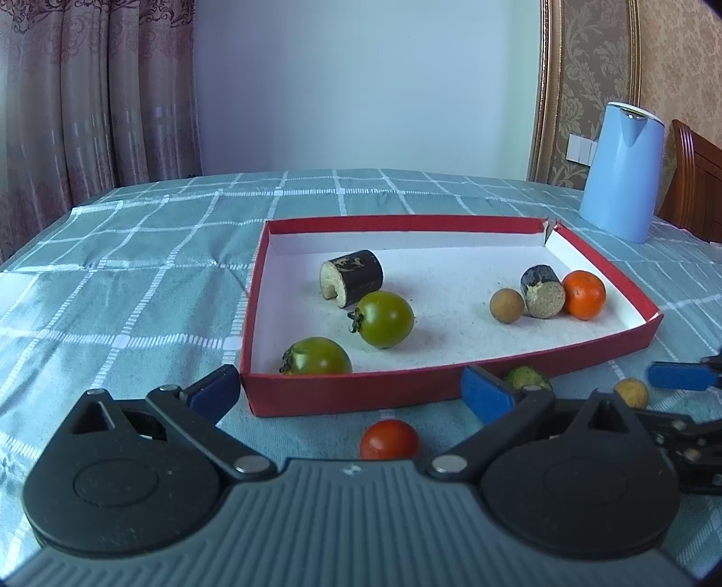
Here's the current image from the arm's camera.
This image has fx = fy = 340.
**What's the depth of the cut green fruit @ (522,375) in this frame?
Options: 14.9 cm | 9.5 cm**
14.9 cm

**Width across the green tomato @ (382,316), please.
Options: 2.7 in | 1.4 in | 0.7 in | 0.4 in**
1.4 in

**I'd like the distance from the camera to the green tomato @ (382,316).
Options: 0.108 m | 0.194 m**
0.194 m

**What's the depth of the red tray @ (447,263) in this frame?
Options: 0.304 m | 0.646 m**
0.304 m

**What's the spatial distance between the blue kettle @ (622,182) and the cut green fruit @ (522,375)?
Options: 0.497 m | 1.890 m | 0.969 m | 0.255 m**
0.497 m

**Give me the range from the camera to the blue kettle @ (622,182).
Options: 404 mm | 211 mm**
404 mm

